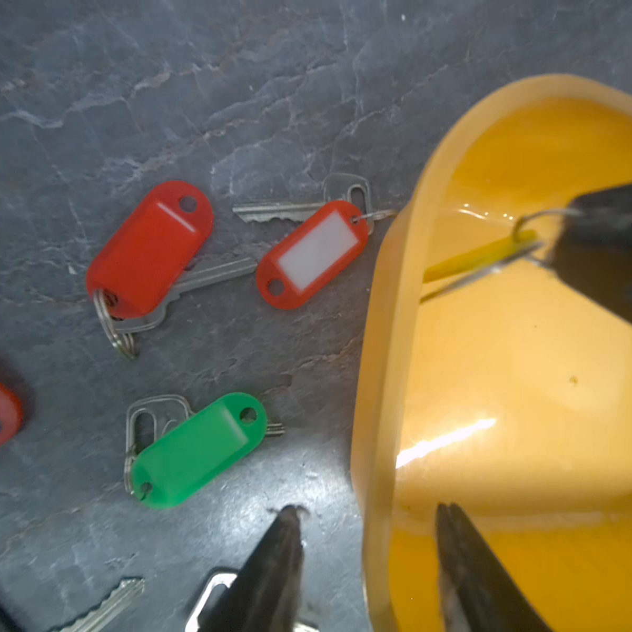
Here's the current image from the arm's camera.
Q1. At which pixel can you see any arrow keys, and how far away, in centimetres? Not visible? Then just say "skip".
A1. skip

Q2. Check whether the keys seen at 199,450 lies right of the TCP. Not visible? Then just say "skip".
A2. No.

